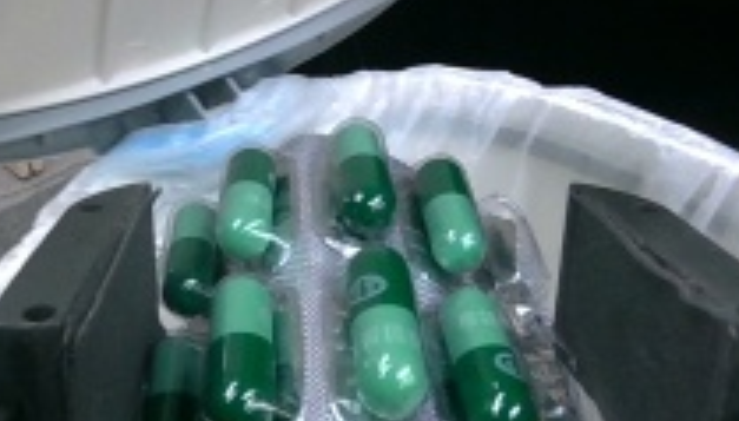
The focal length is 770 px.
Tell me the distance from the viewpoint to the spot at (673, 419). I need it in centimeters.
8.0 centimeters
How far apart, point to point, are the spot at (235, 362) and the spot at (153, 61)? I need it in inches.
5.6 inches
